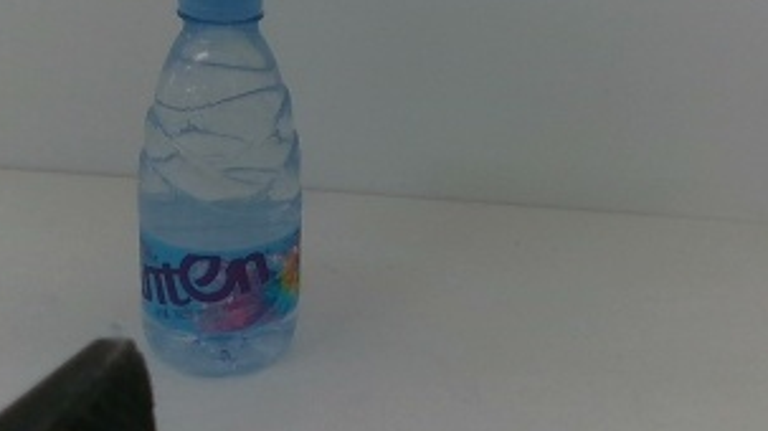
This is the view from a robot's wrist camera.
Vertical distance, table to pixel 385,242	0 inches
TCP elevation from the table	8 inches
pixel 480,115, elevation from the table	2 inches
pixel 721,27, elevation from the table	5 inches
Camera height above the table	11 inches
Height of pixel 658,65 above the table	4 inches
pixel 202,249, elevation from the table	2 inches
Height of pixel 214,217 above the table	3 inches
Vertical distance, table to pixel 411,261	0 inches
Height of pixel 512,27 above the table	4 inches
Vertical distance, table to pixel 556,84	3 inches
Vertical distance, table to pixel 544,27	4 inches
